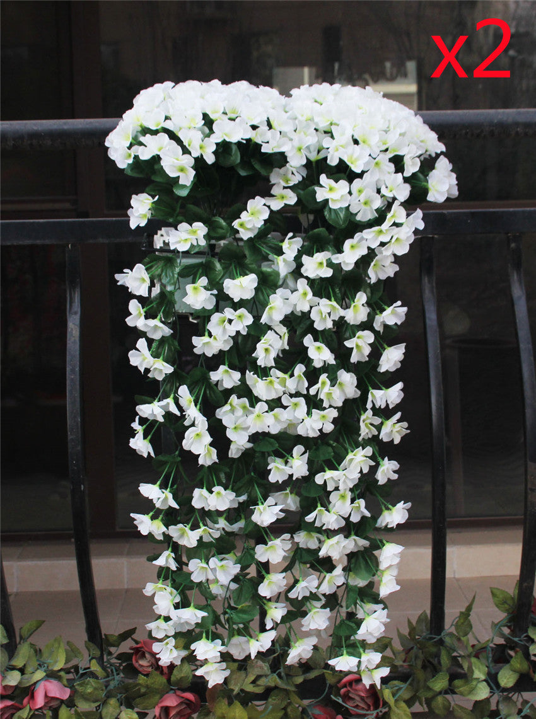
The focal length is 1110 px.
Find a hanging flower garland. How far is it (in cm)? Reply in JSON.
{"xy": [275, 365], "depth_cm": 139.5}
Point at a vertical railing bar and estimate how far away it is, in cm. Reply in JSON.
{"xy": [80, 452], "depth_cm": 151.2}
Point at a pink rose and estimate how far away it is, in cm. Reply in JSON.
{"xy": [46, 694], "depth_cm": 148.5}
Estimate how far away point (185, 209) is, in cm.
139.1
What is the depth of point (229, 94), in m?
1.360
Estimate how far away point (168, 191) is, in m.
1.391
